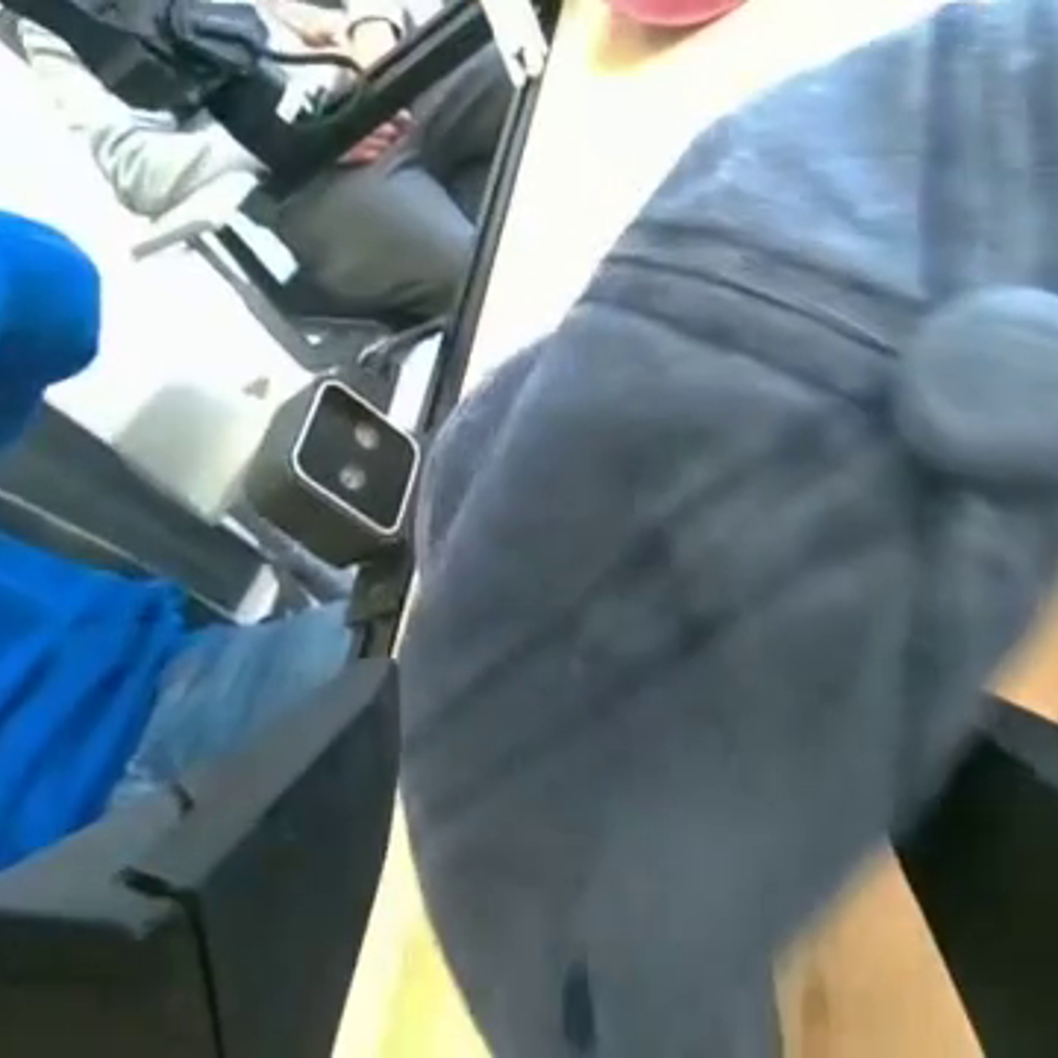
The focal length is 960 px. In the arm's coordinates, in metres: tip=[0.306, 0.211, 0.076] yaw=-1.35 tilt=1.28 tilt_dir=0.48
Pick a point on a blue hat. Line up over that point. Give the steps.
Blue hat: pixel (765, 489)
Where the gripper would land: (641, 691)
Offset right in the image ~ 0.028 m
Offset up in the image ~ -0.004 m
Image right, in the arm's axes = (cos(yaw), sin(yaw)) = (cos(-1.35), sin(-1.35)) = (0.219, -0.976)
Image up, in the arm's axes = (-sin(yaw), cos(yaw)) = (0.976, 0.219)
Move = offset right * image right + offset up * image up = 0.028 * (0.219, -0.976) + (-0.004) * (0.976, 0.219) = (0.002, -0.028) m
Goal = tip + move = (0.306, 0.211) + (0.002, -0.028) = (0.308, 0.183) m
Length of the move = sqrt(0.002**2 + (-0.028)**2) = 0.028 m
Already lined up (within 0.02 m)? 0.028 >= 0.02, so no
